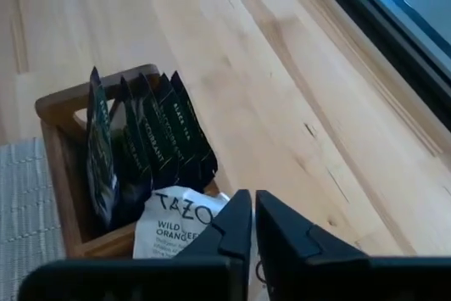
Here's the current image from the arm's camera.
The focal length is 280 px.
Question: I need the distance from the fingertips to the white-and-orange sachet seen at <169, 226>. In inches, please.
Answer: 1.5 inches

